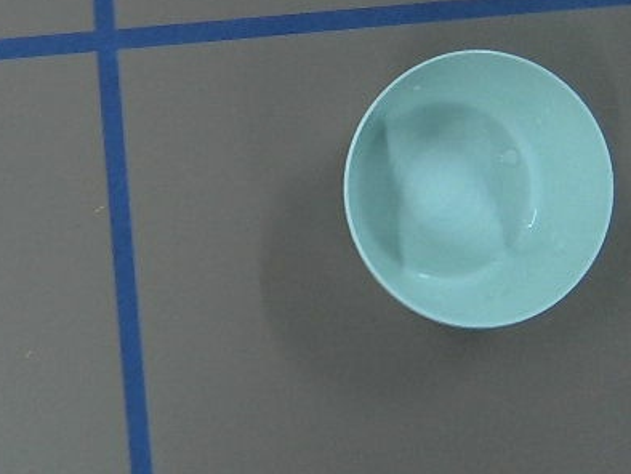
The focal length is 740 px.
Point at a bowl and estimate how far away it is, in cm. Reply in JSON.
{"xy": [481, 180], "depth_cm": 33.9}
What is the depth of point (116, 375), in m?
0.33
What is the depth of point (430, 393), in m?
0.33
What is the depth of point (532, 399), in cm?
33.4
